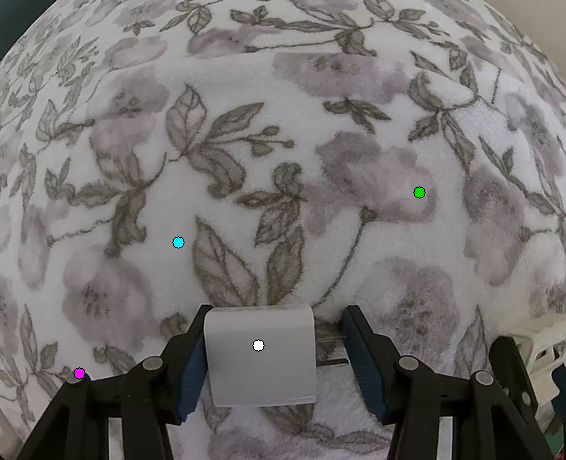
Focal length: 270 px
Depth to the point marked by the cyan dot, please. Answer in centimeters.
12.9

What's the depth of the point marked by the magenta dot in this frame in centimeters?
6.0

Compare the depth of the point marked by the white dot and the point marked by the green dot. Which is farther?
point marked by the green dot

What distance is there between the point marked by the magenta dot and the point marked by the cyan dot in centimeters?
8.0

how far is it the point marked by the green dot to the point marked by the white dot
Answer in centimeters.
10.8

